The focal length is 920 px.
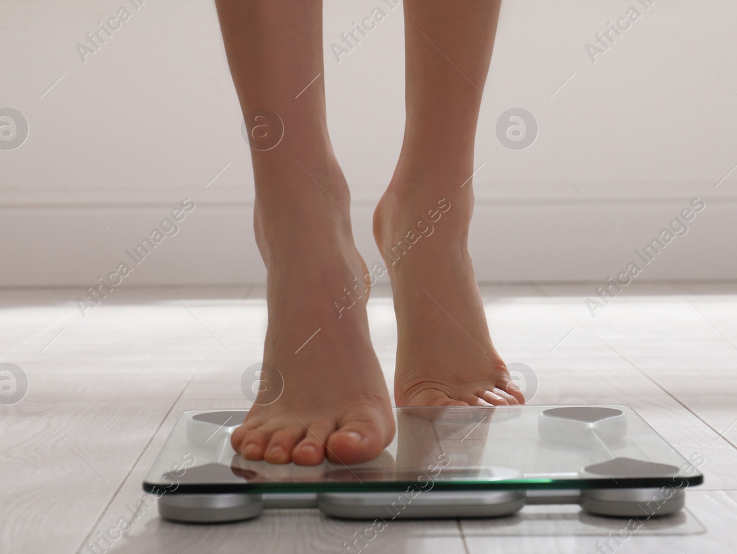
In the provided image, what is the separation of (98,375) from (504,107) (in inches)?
54.4

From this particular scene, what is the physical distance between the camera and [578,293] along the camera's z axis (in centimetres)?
203

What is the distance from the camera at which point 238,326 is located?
156 cm

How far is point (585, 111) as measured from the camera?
223cm

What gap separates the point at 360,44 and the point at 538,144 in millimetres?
494

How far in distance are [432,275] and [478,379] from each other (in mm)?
112

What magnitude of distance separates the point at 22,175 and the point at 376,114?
858 mm

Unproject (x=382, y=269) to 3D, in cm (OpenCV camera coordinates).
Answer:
(3, -2, 214)

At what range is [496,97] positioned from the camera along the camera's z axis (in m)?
2.21

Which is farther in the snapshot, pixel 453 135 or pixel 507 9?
pixel 507 9

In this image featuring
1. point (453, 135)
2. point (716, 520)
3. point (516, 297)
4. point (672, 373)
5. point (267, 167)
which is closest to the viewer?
point (716, 520)

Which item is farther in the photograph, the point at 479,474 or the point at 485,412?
the point at 485,412

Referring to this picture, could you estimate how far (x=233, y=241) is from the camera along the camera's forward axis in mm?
2222

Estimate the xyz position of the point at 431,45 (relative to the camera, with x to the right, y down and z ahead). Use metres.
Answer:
(0.06, -0.23, 0.89)

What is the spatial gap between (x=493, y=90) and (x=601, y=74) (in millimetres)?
267

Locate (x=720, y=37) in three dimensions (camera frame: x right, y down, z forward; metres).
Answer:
(0.86, -0.58, 2.22)

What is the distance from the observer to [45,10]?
2.23 metres

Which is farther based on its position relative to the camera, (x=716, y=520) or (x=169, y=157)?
(x=169, y=157)

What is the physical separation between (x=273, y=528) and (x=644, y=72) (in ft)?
6.31

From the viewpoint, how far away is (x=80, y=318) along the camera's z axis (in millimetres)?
1688

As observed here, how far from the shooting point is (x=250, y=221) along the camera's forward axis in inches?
87.4

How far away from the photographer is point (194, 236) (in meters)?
2.22

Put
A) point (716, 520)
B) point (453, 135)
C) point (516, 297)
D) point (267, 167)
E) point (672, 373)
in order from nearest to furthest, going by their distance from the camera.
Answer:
1. point (716, 520)
2. point (267, 167)
3. point (453, 135)
4. point (672, 373)
5. point (516, 297)
